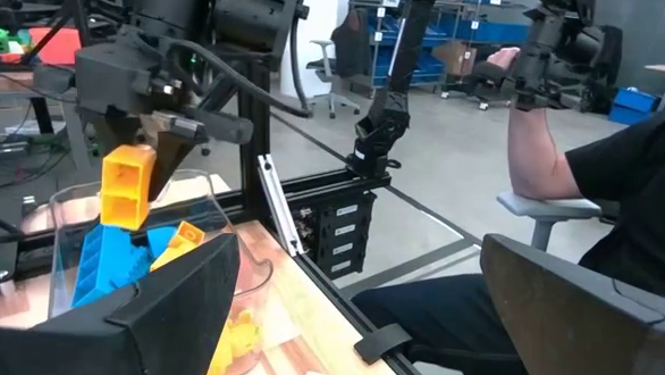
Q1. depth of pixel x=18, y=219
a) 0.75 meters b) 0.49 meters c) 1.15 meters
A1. b

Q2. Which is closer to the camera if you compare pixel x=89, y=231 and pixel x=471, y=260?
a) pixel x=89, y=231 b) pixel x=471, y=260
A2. a

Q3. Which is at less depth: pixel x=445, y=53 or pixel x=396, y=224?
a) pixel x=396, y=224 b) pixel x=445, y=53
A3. a

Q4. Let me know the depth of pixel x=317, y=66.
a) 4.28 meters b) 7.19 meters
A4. a

